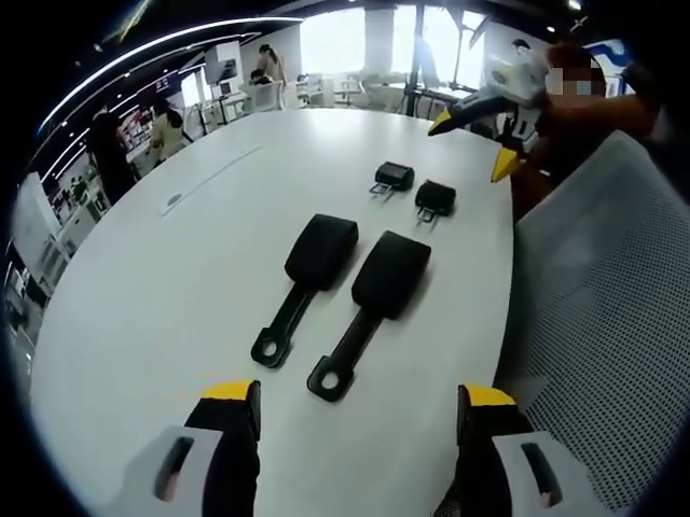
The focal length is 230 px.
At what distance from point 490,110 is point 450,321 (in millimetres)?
281

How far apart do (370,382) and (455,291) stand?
114 mm

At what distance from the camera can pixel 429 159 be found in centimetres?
36.8

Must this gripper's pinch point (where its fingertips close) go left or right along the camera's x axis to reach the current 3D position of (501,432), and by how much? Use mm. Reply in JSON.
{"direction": "right", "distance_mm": 49}

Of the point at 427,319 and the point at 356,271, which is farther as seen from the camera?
the point at 356,271

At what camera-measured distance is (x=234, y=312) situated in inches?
7.33

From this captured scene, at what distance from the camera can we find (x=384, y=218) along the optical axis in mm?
260

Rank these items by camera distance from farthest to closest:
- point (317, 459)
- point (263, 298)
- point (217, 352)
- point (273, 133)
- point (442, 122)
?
point (273, 133) → point (442, 122) → point (263, 298) → point (217, 352) → point (317, 459)

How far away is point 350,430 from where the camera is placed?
5.22 inches

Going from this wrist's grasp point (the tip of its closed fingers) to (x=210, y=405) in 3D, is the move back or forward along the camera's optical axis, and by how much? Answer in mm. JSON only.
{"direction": "back", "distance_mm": 46}

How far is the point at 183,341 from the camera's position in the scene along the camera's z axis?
0.165 metres

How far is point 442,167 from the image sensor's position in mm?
351

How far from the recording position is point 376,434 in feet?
0.427

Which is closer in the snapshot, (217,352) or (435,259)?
(217,352)

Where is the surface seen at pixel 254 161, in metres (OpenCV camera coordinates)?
(-0.196, -0.222, 0.377)

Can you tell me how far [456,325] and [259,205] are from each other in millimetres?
277

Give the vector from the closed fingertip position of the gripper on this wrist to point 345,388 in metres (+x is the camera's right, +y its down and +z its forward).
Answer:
(-0.011, 0.024, 0.035)

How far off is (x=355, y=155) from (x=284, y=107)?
8.694ft

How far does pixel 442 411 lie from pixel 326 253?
16.0 cm

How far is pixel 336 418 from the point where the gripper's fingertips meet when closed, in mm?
52

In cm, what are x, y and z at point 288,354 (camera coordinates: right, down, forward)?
(-5.2, 6.3, 16.6)

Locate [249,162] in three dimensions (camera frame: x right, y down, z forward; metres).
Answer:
(-0.207, -0.220, 0.375)

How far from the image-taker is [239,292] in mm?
199

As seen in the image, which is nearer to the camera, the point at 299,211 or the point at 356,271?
the point at 356,271

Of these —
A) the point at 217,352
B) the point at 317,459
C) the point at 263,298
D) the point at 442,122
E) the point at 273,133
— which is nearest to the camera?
the point at 317,459

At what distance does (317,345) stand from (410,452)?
11.0 cm

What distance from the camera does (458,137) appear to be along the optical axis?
49.2cm
